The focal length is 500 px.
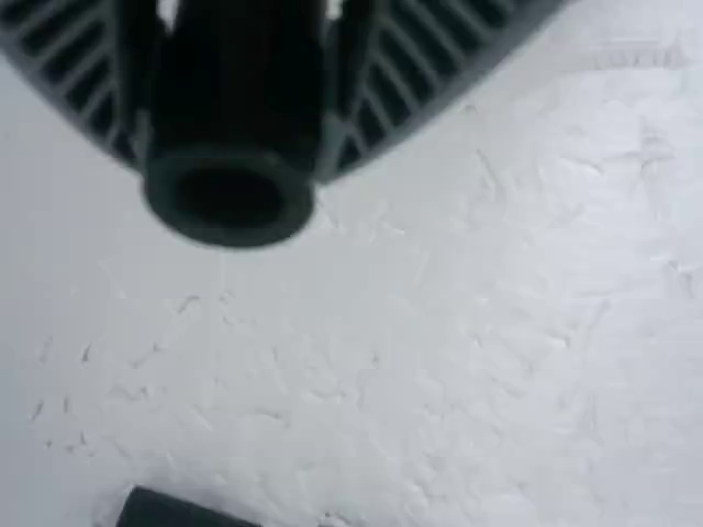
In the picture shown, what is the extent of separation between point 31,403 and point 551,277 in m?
0.281

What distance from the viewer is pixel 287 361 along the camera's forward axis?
0.848 feet

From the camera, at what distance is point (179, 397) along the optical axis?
10.30 inches

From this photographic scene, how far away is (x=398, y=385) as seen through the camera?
9.95 inches

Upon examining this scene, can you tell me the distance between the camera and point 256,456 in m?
0.255

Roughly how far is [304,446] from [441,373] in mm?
78

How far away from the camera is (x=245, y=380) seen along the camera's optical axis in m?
0.259

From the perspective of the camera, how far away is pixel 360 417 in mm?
253

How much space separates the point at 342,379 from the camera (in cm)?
25.5

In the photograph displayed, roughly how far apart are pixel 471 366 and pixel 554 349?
0.041 m

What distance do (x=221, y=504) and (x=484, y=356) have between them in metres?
0.153

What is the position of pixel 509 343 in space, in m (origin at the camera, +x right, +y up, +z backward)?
(0.082, -0.044, -0.250)

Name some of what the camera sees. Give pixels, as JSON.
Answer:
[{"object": "sleeve", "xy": [229, 203]}]

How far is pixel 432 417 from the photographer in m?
0.250

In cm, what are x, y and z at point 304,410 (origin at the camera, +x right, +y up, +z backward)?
(-2.1, -7.9, -25.5)
